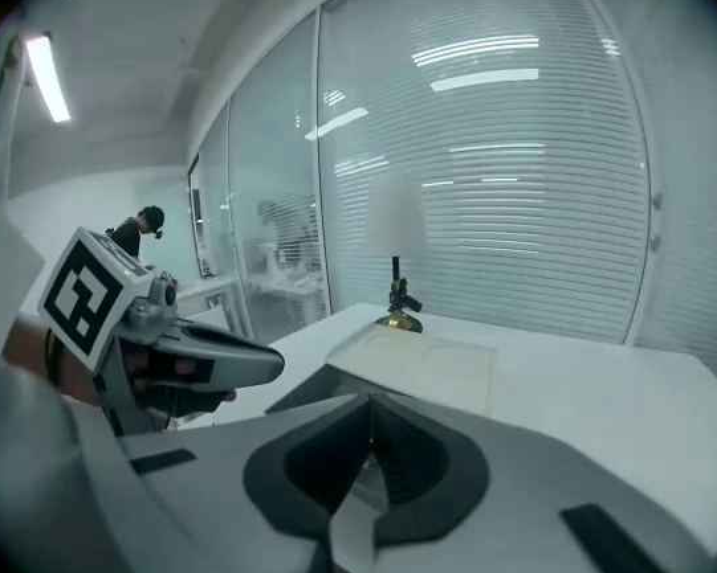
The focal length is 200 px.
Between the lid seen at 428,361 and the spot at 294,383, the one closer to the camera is the lid seen at 428,361.
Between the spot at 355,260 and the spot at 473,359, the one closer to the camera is the spot at 473,359.
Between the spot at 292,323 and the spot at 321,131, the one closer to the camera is the spot at 321,131.
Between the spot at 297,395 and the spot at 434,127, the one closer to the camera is the spot at 297,395.
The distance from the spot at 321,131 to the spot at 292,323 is 1105 millimetres.
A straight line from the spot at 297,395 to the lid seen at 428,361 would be 200 millimetres long.
